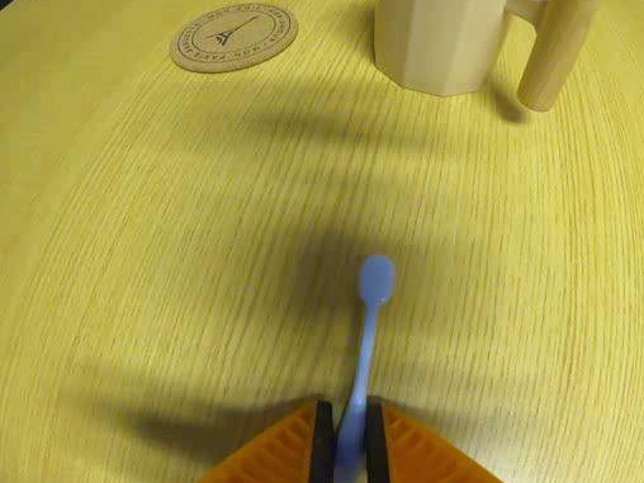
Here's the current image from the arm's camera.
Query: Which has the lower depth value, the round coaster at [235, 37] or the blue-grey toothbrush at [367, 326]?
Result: the blue-grey toothbrush
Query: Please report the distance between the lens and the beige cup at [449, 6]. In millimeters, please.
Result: 147 millimeters
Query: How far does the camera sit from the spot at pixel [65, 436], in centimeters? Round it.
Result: 14 centimeters
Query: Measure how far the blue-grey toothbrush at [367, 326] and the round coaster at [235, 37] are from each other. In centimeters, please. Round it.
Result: 22 centimeters
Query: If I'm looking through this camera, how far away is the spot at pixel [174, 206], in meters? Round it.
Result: 0.18 meters
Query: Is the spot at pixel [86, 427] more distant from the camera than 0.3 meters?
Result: no
